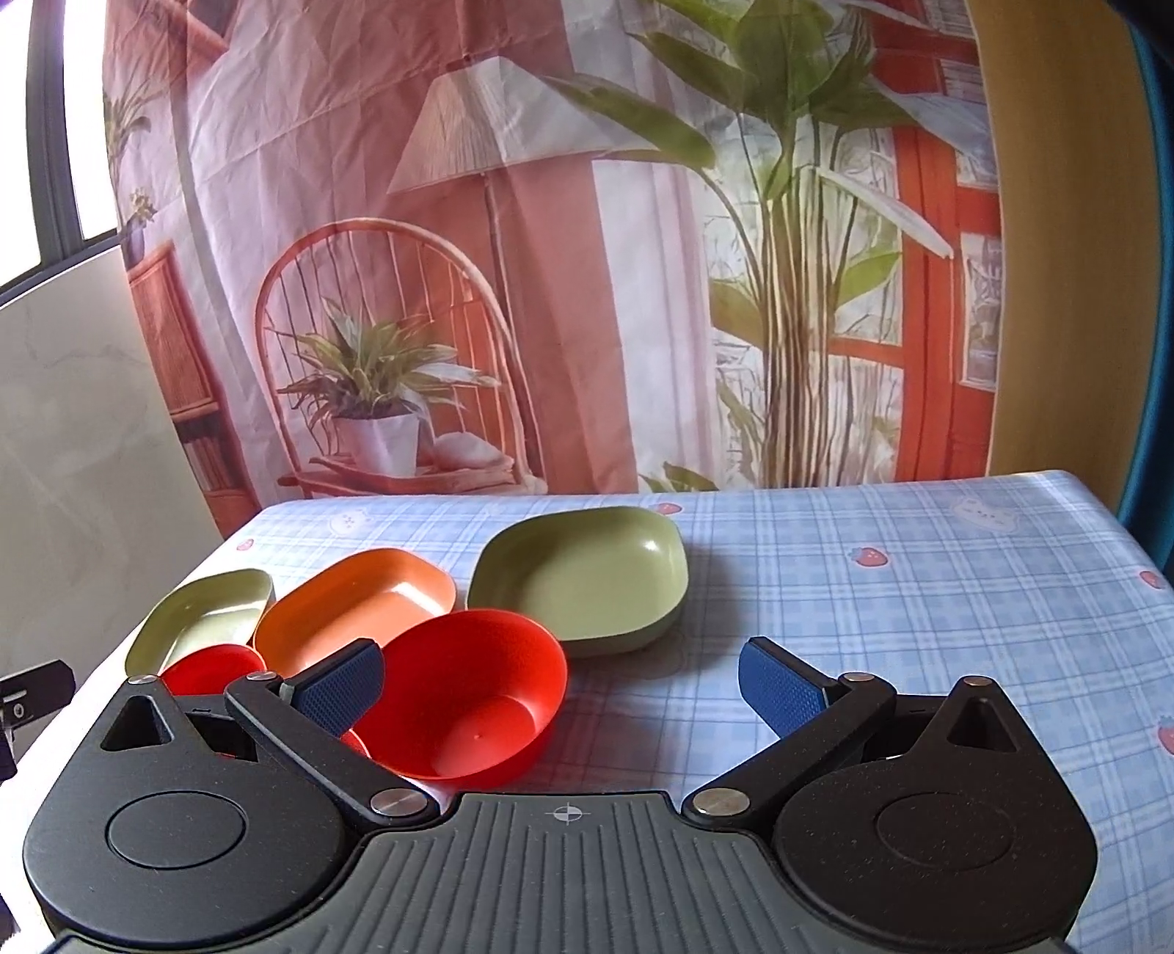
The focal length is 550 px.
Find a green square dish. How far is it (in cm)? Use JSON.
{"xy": [601, 577], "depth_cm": 40.3}
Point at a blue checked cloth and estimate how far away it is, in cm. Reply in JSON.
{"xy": [1017, 581], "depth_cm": 29.4}
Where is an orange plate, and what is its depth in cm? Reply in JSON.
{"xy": [376, 594], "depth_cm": 42.5}
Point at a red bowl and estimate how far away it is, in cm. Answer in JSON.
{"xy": [475, 684], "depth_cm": 31.6}
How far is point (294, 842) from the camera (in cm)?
4.6
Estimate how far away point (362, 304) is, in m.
0.591
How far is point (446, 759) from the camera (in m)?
0.280
